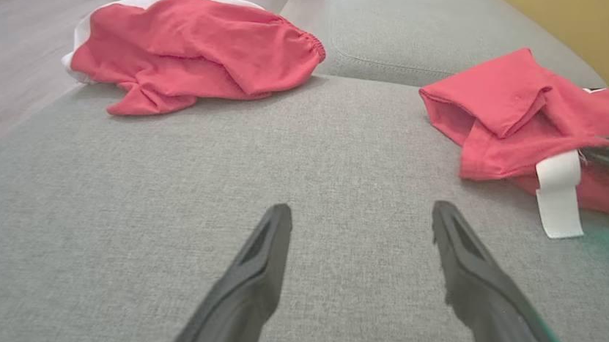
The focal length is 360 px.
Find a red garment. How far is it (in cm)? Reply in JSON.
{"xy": [192, 48], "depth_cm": 30.5}
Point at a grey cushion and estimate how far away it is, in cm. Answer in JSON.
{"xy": [61, 255], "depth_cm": 18.4}
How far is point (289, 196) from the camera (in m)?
0.23
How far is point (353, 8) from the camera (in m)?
0.74
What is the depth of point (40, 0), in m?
1.50
